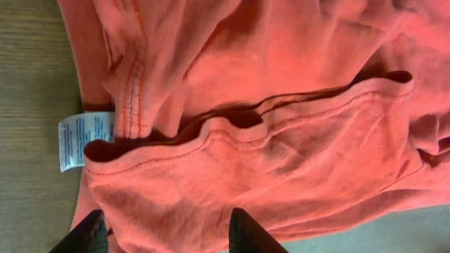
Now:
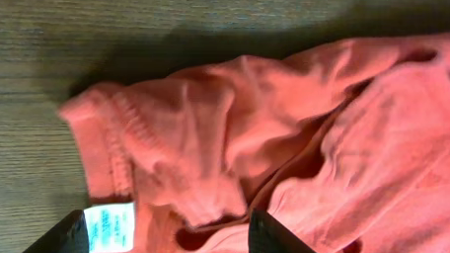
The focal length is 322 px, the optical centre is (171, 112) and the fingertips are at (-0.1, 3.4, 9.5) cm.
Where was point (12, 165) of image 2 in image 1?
[1, 56]
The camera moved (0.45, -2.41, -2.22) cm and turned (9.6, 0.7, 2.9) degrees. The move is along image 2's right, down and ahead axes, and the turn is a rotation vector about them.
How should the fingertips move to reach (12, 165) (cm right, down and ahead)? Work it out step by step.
Same point in image 1: (1, 56)
Lens distortion: small
Without the rotation = (1, 56) rotated by (-9.6, -0.7, -2.9) degrees = (-3, 119)
Shift in y = 119 - 165 = -46 px
Pixels from centre = 119 - 112 = 7 px
Depth = (focal length * move down - pixels from centre * move ahead) / shift = (322 * (-2.41) - 7 * (-2.22)) / (-46) = (-776.02 - (-15.54)) / (-46) = -760.48 / (-46) = 16.5 cm
Right of the camera = (x - centre x) * depth / focal length = (12 - 171) * 16.5 / 322 = -8.1 cm
Down from the camera = (y - centre y) * depth / focal length = (165 - 112) * 16.5 / 322 = 2.7 cm
Offset = (right, down, depth) - fingertips = (-8.1, 2.7, 16.5) - (-0.1, 3.4, 9.5) = (-8.0, -0.7, 7.0) cm
Would closing now pinch that exact spot? no
